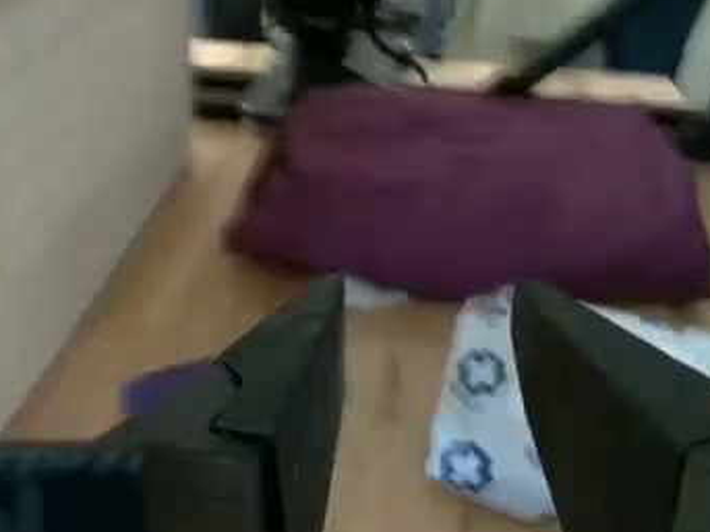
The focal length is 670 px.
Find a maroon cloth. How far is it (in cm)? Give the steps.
Position in the image: (446, 193)
Opposite edges: (255, 179), (699, 215)
Span in the image = sqrt((699 - 255)**2 + (215 - 179)**2) = 445 px
Real span ~ 29.5 cm
Depth = focal length * real span / span in the image = 670 * 29.5 / 445 = 44.4 cm
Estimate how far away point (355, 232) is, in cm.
41.7
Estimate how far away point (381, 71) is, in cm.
61.5
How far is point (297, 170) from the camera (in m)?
0.44
